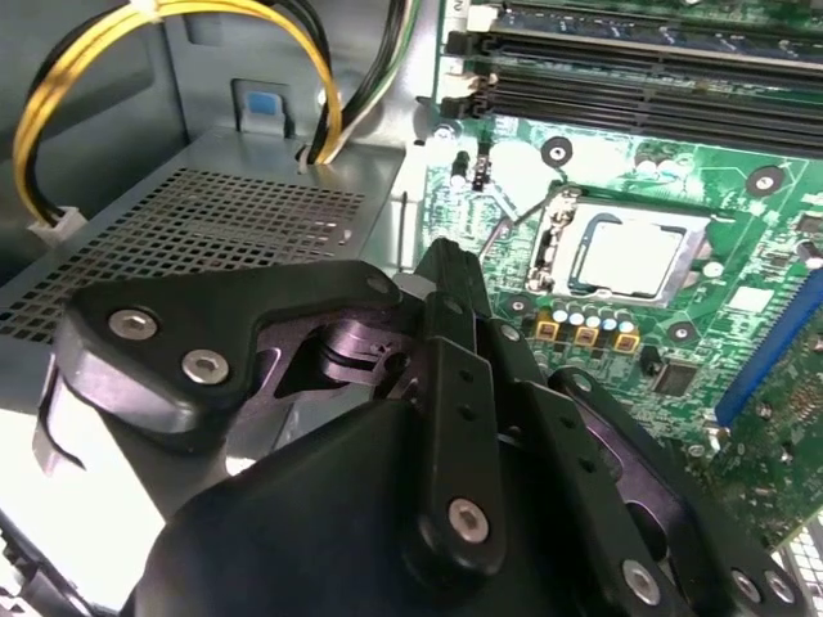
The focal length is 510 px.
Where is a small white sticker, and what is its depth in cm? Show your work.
Pixel: (750, 298)
Edges: (733, 297), (768, 302)
Span in pixels = sqrt((768 - 733)^2 + (302 - 297)^2) = 35 px
Actual span ≈ 1.4 cm
Distance = focal length * actual span / span in pixels = 510 * 1.4 / 35 = 20.4 cm
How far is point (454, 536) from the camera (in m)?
0.060
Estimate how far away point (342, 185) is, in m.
0.181
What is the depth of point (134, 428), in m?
0.069
